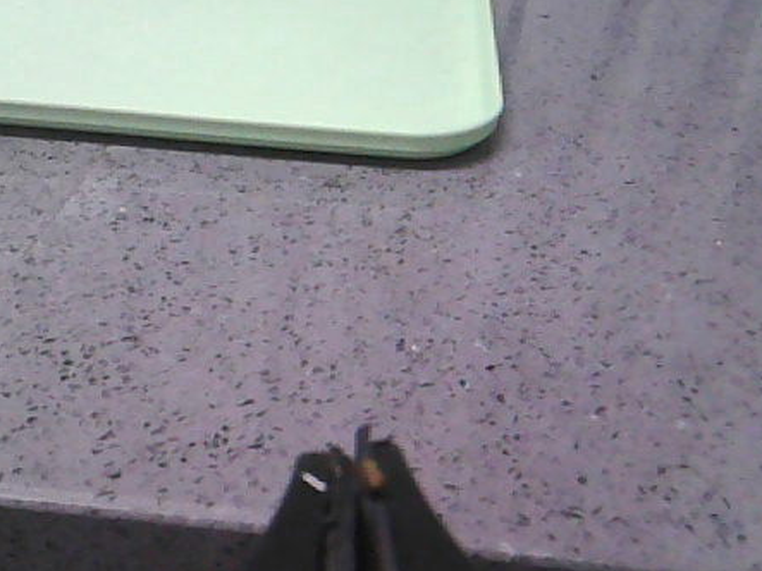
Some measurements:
How far must the jaws travel forward to reach the level of the tray at (136, 30)?
[a] 31.5cm [b] 22.2cm
=> a
The tray at (136, 30), relative to the gripper: left side or right side?
[a] left [b] right
=> a
